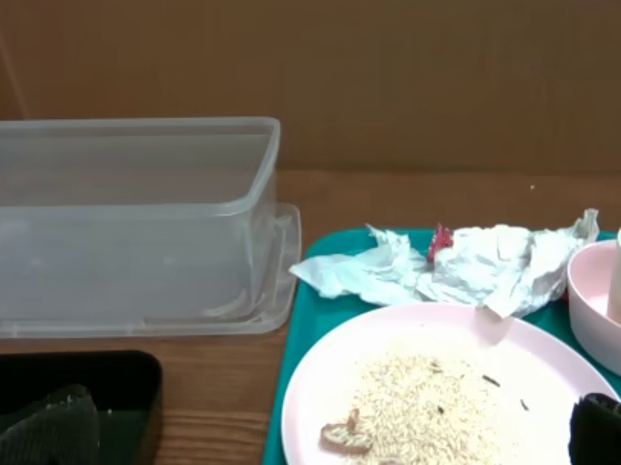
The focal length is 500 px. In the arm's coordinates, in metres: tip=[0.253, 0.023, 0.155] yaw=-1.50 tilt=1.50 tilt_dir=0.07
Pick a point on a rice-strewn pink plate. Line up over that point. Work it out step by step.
Rice-strewn pink plate: pixel (435, 406)
Spot straight below the gripper: below the picture
Gap right in the picture ~ 0.058 m
Gap up in the picture ~ 0.137 m
Picture right, in the arm's axes = (cos(yaw), sin(yaw)) = (cos(-1.50), sin(-1.50)) = (0.071, -0.997)
Picture up, in the arm's axes = (-sin(yaw), cos(yaw)) = (0.997, 0.071)
Move = gap right * picture right + gap up * picture up = 0.058 * (0.071, -0.997) + 0.137 * (0.997, 0.071) = (0.141, -0.048) m
Target = tip + move = (0.253, 0.023) + (0.141, -0.048) = (0.394, -0.025) m
Length of the move = sqrt(0.141**2 + (-0.048)**2) = 0.149 m
Lined up before the move (within 0.02 m)? 0.149 >= 0.02, so no
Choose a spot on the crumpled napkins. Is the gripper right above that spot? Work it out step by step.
Crumpled napkins: pixel (465, 268)
Spot straight below the gripper: below the picture
Gap right in the picture ~ 0.094 m
Gap up in the picture ~ 0.238 m
Picture right, in the arm's axes = (cos(yaw), sin(yaw)) = (cos(-1.50), sin(-1.50)) = (0.071, -0.997)
Picture up, in the arm's axes = (-sin(yaw), cos(yaw)) = (0.997, 0.071)
Move = gap right * picture right + gap up * picture up = 0.094 * (0.071, -0.997) + 0.238 * (0.997, 0.071) = (0.244, -0.077) m
Target = tip + move = (0.253, 0.023) + (0.244, -0.077) = (0.497, -0.054) m
Length of the move = sqrt(0.244**2 + (-0.077)**2) = 0.256 m
Lined up (within 0.02 m)? 0.256 >= 0.02, so no
